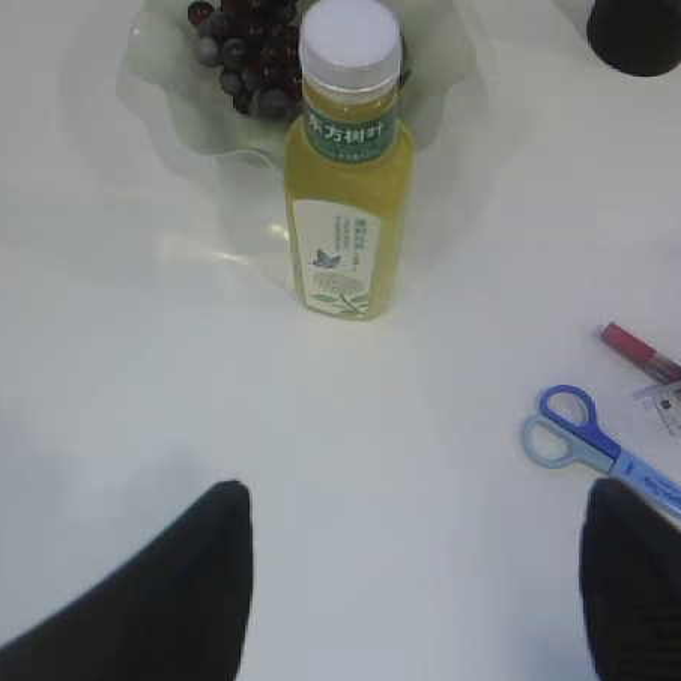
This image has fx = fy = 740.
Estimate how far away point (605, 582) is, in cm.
10.7
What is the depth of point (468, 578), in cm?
40.7
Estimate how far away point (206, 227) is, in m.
0.48
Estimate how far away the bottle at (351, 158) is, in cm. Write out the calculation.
Physical size: about 6.0 cm
Endpoints: (286, 150), (413, 166)
Size in pixels = sqrt((413 - 286)^2 + (166 - 150)^2) = 128 px
Depth = focal length * physical size / size in pixels = 740 * 6.0 / 128 = 34.7 cm
